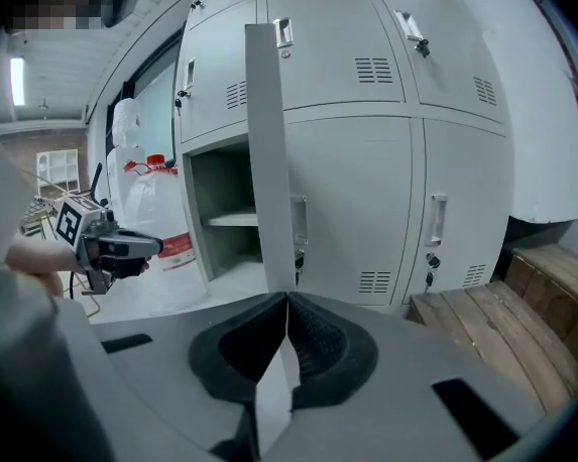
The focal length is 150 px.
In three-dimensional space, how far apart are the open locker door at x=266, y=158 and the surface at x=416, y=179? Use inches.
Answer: About 12 in
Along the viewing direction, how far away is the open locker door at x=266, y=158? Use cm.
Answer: About 9 cm
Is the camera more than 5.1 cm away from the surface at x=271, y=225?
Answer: Yes
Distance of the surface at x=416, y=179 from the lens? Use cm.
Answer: About 23 cm
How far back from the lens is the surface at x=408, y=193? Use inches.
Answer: About 9 in
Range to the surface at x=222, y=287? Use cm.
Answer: About 49 cm
